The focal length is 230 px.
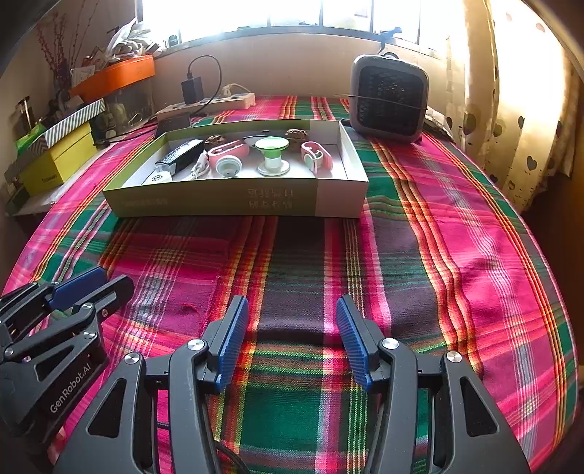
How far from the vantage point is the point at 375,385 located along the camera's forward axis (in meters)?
0.063

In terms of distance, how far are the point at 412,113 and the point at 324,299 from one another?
0.971 feet

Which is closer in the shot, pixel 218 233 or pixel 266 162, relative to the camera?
pixel 218 233

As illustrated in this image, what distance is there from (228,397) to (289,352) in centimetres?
4.2

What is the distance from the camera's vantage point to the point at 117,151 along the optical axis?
1.102 feet

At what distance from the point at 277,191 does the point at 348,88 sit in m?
0.558

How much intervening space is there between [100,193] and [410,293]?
1.242 ft

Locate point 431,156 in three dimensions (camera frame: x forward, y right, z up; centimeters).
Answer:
(27.9, 21.9, 13.8)

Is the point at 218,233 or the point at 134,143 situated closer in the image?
the point at 218,233

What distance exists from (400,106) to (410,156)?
0.255 feet

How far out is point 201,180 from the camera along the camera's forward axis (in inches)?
6.05

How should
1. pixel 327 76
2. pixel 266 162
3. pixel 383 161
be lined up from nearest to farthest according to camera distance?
1. pixel 266 162
2. pixel 383 161
3. pixel 327 76

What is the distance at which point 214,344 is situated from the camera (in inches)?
3.08

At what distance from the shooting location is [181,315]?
0.401 ft

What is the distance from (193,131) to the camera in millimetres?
257

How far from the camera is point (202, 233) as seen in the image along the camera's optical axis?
0.555ft

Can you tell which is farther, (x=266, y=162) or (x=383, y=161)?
(x=383, y=161)

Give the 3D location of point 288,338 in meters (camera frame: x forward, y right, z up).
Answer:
(0.115, -0.001, -0.051)

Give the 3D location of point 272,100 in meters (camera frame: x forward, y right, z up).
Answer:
(0.480, -0.045, 0.362)

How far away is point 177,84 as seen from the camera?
0.496 meters

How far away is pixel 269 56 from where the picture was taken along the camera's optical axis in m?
0.455

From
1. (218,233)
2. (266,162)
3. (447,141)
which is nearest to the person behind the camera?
(218,233)

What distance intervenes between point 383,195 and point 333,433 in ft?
0.639
